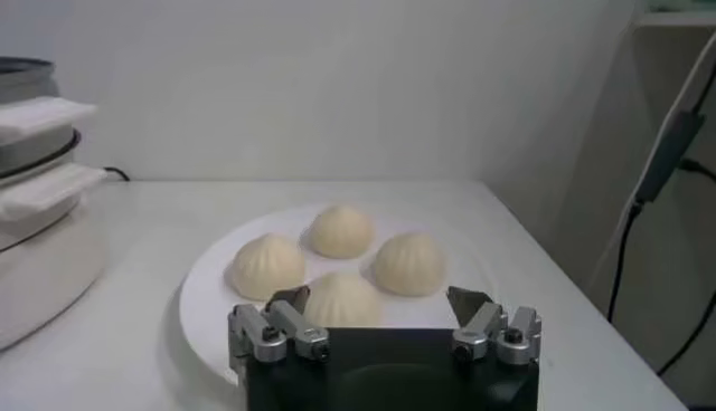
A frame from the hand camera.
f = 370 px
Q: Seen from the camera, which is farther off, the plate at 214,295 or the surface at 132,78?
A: The surface at 132,78 is deeper.
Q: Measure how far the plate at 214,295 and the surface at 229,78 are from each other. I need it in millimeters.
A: About 368 millimeters apart.
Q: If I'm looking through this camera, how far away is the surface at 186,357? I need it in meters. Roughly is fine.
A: 0.32 meters.
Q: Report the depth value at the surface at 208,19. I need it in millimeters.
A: Estimated at 539 millimeters.
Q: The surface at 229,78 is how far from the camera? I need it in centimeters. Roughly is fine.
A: Estimated at 58 centimeters.
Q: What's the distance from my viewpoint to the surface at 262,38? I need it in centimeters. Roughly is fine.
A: The surface at 262,38 sits about 55 centimeters away.
